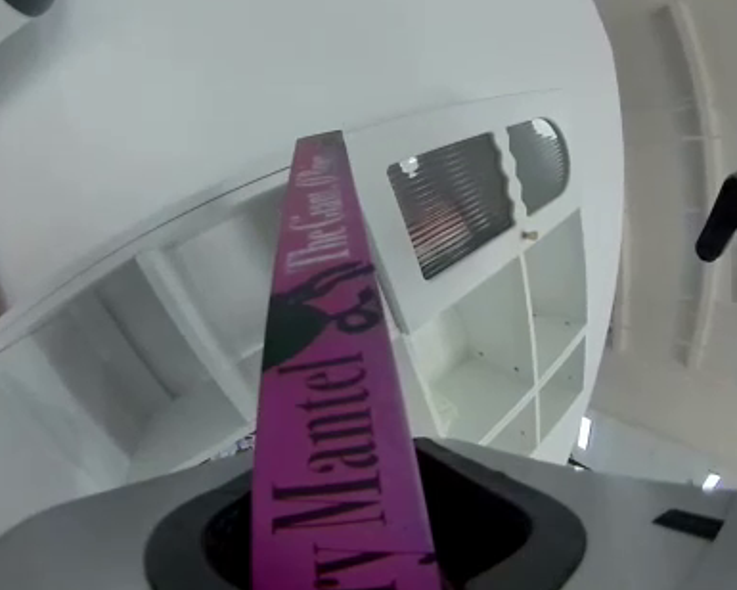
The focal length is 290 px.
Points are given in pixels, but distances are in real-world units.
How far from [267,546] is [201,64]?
11.00 inches

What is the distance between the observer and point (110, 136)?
15.8 cm

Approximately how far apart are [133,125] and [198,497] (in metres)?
0.25

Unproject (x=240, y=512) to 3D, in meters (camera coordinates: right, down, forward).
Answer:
(-0.033, 0.057, 0.060)

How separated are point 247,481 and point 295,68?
284mm

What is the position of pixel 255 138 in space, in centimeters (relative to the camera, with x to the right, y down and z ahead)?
(-9.8, -13.8, 22.7)

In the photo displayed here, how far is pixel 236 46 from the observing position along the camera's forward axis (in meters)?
0.17

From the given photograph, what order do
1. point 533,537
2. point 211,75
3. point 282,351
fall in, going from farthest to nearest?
point 211,75 → point 282,351 → point 533,537

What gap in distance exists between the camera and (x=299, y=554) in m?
0.05

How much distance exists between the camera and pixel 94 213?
176 mm

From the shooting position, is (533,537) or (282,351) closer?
(533,537)

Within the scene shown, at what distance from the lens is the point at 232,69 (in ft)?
0.60

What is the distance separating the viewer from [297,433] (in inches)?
2.52

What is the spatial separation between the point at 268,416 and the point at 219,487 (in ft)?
0.09

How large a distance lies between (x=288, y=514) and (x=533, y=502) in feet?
0.20

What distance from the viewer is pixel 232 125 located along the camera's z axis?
21.0cm

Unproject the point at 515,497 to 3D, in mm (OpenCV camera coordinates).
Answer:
(38, 51, 60)

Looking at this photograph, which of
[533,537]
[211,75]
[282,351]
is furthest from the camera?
[211,75]

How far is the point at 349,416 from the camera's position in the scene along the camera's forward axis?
0.221 ft

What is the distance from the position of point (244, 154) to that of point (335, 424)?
24.8cm

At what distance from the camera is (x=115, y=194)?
18.3 cm

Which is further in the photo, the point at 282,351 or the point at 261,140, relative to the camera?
the point at 261,140

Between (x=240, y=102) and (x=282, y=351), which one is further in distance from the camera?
(x=240, y=102)
